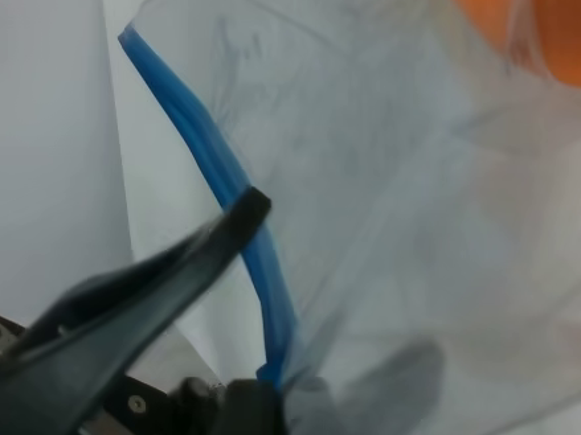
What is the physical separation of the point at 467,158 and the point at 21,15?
609 mm

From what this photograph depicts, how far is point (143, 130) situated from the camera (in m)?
0.756

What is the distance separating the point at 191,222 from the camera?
67.9 centimetres

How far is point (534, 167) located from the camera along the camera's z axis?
0.272 m

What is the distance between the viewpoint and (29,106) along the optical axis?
2.686 feet

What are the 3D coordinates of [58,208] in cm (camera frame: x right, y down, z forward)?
(-25.5, -1.0, 88.0)

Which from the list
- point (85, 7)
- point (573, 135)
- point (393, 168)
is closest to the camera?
point (573, 135)

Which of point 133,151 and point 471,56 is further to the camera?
point 133,151

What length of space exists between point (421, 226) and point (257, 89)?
0.146 m

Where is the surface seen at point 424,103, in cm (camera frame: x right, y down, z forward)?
(5.1, -4.4, 31.4)

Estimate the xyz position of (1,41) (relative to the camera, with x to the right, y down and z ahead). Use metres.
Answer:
(-0.282, -0.172, 0.783)

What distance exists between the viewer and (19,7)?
77.8 centimetres

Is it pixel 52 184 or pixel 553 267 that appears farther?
pixel 52 184

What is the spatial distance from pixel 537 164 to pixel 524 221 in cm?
2.1

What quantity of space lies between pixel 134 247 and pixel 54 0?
0.892 ft

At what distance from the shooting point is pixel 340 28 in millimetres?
354

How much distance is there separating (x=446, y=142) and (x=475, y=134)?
0.016 meters

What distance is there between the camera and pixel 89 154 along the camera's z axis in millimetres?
865

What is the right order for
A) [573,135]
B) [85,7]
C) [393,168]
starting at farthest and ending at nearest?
[85,7] → [393,168] → [573,135]

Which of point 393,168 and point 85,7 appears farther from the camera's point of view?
point 85,7

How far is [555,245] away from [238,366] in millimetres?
390

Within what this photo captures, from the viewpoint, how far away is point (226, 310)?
61.8cm

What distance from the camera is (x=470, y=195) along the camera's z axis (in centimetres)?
30.1
